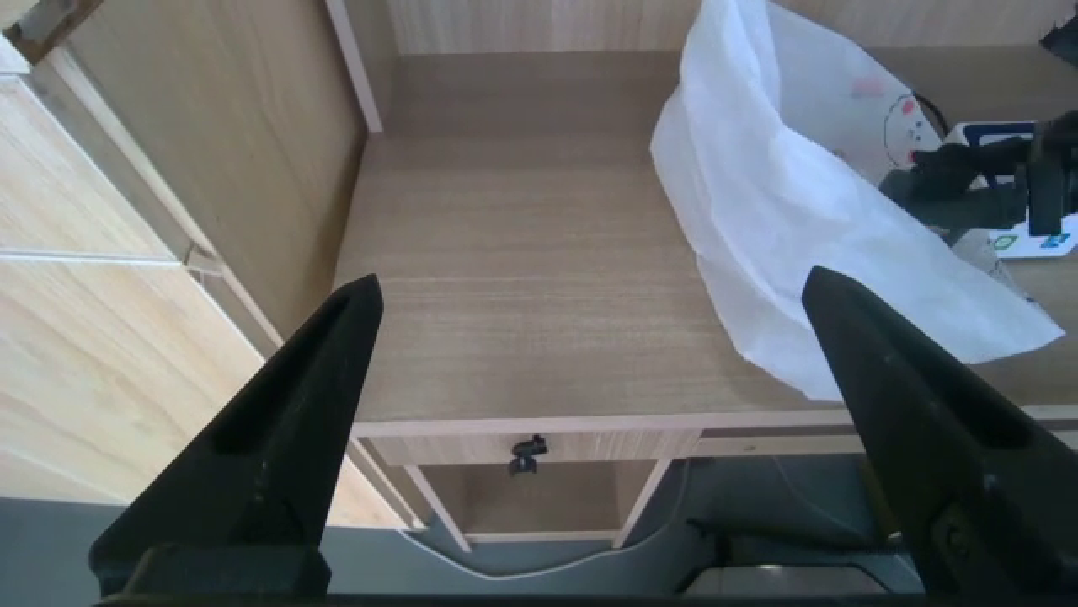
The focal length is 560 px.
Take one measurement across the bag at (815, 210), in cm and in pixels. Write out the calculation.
Actual span ≈ 23.3 cm
Opposite edges: (704, 282), (933, 136)
Apparent span = √((933 - 704)² + (282 - 136)²) = 272 px
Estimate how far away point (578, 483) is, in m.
0.98
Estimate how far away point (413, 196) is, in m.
0.53
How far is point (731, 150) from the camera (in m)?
0.42
